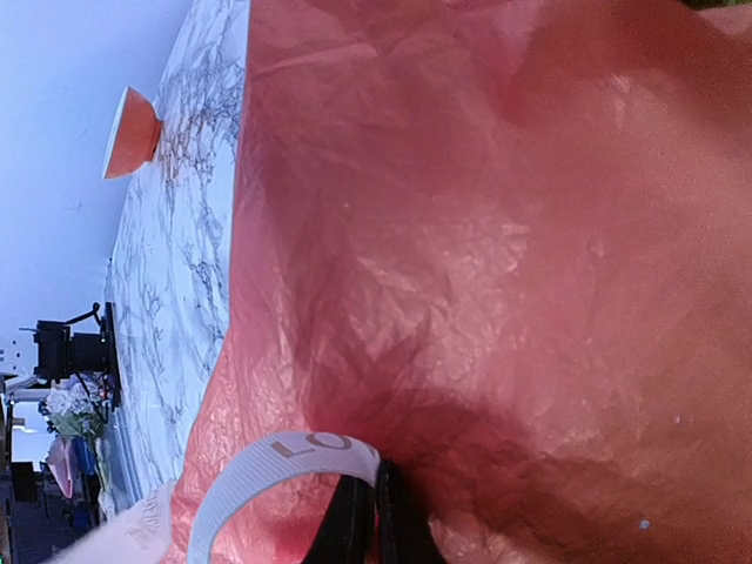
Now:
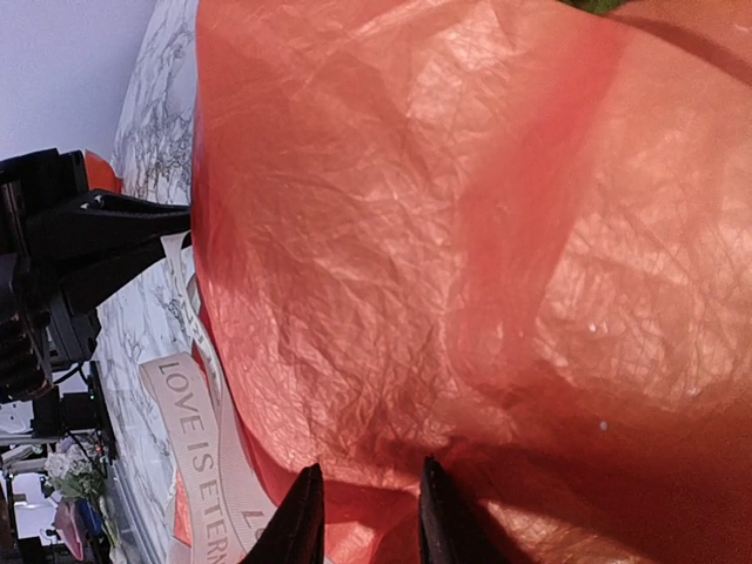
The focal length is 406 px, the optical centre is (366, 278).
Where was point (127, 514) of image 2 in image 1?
[122, 462]
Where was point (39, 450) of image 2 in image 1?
[43, 381]
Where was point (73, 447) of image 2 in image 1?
[77, 385]
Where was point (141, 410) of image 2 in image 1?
[152, 368]
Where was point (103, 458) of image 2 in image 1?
[106, 403]
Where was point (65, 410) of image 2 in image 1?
[73, 350]
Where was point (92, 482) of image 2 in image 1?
[91, 422]
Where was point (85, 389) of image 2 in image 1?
[97, 331]
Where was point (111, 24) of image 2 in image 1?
out of view
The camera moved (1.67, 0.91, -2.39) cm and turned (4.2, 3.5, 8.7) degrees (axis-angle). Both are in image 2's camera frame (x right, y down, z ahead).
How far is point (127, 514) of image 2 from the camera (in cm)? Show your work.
Match in image 1: (122, 462)
Lens distortion: too large to triangulate
Depth by eye ≈ 45.1 cm
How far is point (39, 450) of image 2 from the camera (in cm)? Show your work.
Match in image 1: (43, 381)
Lens distortion: too large to triangulate
Depth by eye ≈ 105.0 cm
